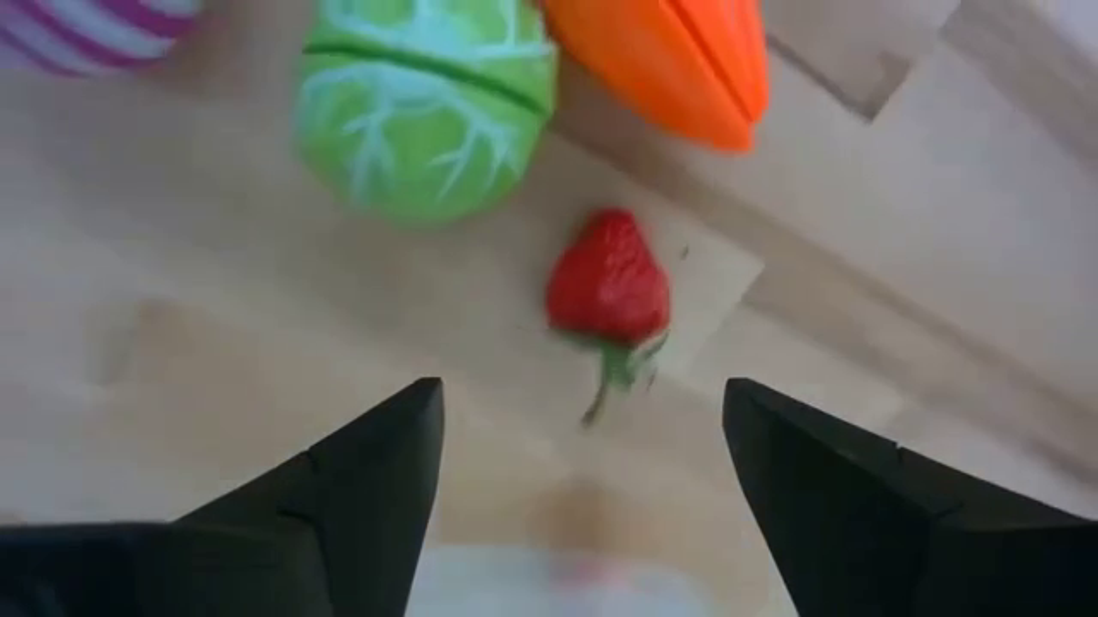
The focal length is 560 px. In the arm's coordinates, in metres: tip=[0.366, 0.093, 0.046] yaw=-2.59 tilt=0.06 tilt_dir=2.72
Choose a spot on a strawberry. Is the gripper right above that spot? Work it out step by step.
Strawberry: pixel (608, 285)
Going straight down, the gripper lands at: (583, 320)
Error right in the picture ≈ 0.006 m
Error up in the picture ≈ 0.010 m
Picture right, in the arm's axes = (cos(yaw), sin(yaw)) = (cos(-2.59), sin(-2.59)) = (-0.852, -0.524)
Picture up, in the arm's axes = (-sin(yaw), cos(yaw)) = (0.524, -0.852)
Move = error right · picture right + error up · picture up = 0.006 · (-0.852, -0.524) + 0.010 · (0.524, -0.852) = (0.000, -0.012) m
New position = tip + move = (0.366, 0.093) + (0.000, -0.012) = (0.366, 0.081) m
Length of the move = √(0.000² + (-0.012)²) = 0.012 m
Lined up (within 0.02 m)? 0.012 < 0.02, so yes
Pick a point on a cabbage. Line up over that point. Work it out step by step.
Cabbage: pixel (426, 100)
Going straight down, the gripper lands at: (583, 320)
Error right in the picture ≈ -0.031 m
Error up in the picture ≈ 0.055 m
Picture right, in the arm's axes = (cos(yaw), sin(yaw)) = (cos(-2.59), sin(-2.59)) = (-0.852, -0.524)
Picture up, in the arm's axes = (-sin(yaw), cos(yaw)) = (0.524, -0.852)
Move = error right · picture right + error up · picture up = -0.031 · (-0.852, -0.524) + 0.055 · (0.524, -0.852) = (0.055, -0.031) m
New position = tip + move = (0.366, 0.093) + (0.055, -0.031) = (0.421, 0.062) m
Length of the move = √(0.055² + (-0.031)²) = 0.063 m
Lined up to begin with (within 0.02 m)? 0.063 ≥ 0.02, so no
